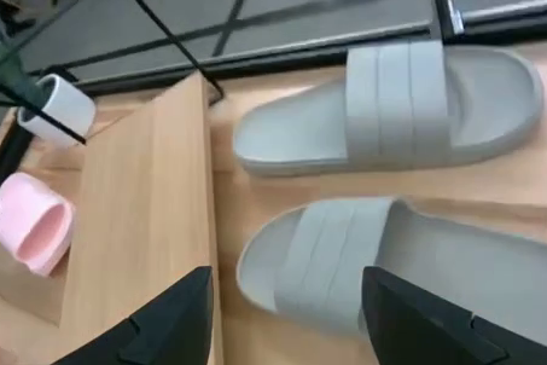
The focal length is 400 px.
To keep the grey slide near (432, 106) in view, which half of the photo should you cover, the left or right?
left
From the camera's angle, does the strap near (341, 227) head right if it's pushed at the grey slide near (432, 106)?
yes
